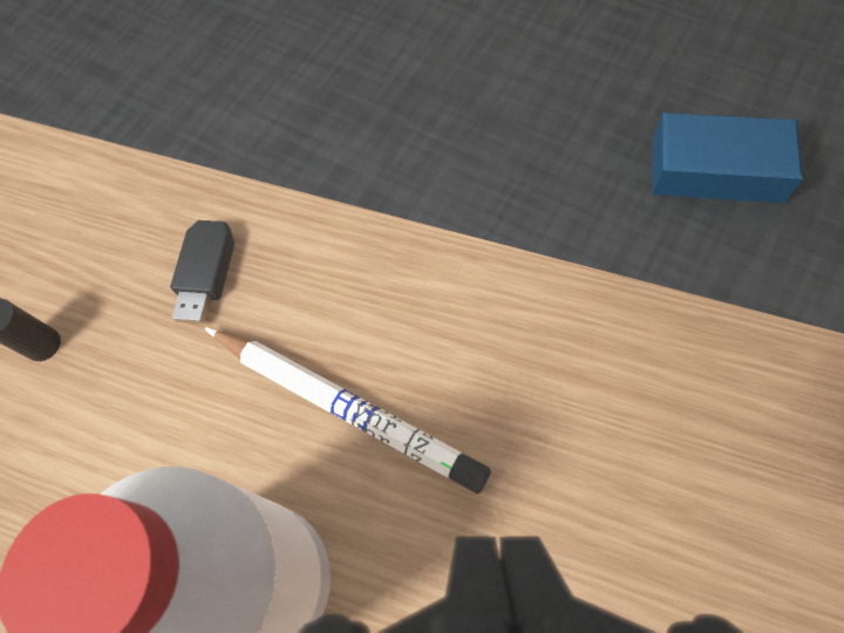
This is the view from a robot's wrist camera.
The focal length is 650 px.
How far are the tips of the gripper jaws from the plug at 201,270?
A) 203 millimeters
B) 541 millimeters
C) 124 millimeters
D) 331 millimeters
A
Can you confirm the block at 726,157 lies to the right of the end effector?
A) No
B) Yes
B
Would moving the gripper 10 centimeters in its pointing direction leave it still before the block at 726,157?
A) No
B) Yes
B
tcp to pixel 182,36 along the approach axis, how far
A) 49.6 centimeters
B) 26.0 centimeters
B
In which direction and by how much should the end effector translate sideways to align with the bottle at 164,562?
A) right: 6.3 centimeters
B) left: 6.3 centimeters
B
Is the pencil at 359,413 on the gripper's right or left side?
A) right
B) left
B
